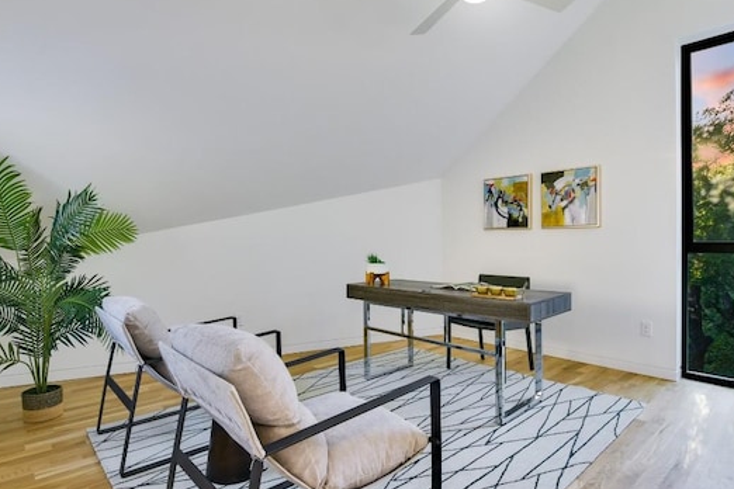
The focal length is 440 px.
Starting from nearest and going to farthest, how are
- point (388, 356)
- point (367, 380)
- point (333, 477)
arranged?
point (333, 477), point (367, 380), point (388, 356)

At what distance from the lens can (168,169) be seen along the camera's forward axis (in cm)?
324

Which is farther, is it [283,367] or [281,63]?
[281,63]

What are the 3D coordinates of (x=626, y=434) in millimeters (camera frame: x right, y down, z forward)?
(1456, 1067, 2465)

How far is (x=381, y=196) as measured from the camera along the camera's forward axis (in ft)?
15.8

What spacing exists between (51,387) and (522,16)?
165 inches

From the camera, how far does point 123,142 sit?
287cm

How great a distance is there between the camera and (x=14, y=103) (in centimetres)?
241

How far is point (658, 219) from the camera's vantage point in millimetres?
3355

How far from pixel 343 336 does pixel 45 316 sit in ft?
8.59

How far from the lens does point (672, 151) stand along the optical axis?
3268 millimetres

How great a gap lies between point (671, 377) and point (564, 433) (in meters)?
1.42

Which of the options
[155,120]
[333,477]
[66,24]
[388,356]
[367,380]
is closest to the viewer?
[333,477]

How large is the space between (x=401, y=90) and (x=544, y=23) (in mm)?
1313

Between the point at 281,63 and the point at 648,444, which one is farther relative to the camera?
the point at 281,63

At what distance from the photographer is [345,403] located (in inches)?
74.9

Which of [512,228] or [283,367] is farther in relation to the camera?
[512,228]

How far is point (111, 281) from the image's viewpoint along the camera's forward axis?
3774 millimetres

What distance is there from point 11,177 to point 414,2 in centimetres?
262

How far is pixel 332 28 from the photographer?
2.73 metres

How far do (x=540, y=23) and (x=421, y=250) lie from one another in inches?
99.4

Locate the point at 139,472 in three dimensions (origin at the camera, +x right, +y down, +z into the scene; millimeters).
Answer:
(-1093, 1101, 2216)

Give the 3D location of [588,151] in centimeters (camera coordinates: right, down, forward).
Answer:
(192, -81, 375)
